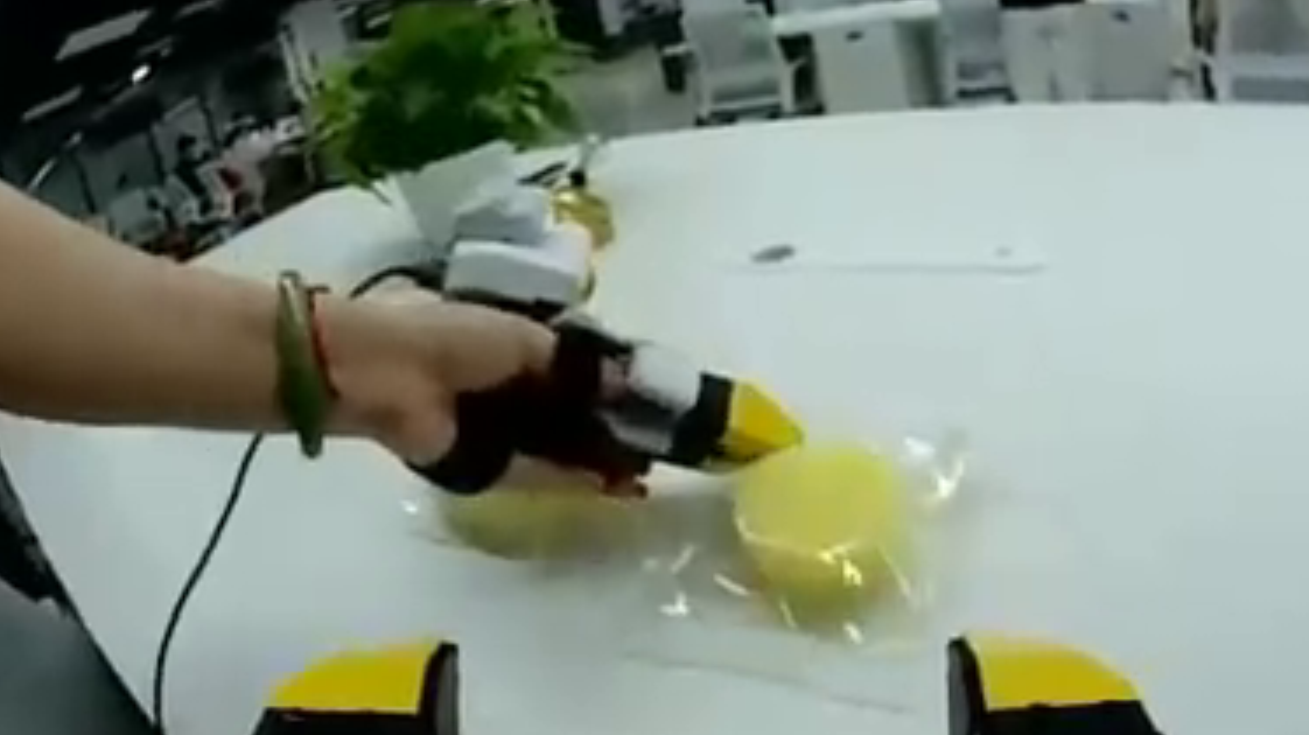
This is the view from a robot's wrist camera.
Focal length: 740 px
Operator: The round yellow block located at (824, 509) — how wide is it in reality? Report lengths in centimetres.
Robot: 7.3 cm
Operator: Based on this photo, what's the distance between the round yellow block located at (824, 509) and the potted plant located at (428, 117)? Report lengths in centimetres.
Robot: 72.0 cm
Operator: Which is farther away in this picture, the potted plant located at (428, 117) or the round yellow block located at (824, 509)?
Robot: The potted plant
